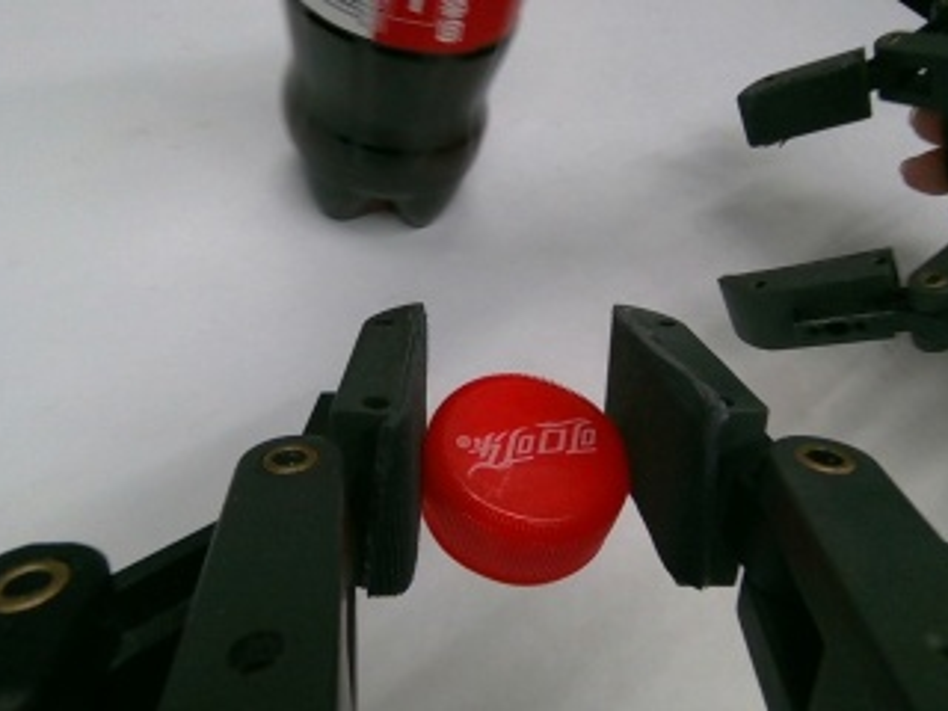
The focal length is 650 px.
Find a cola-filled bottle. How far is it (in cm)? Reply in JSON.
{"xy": [398, 57], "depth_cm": 15.3}
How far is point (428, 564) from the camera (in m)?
0.149
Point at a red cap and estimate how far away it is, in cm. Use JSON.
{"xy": [522, 457], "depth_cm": 9.6}
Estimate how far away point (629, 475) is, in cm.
10.0
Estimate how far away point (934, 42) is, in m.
0.188
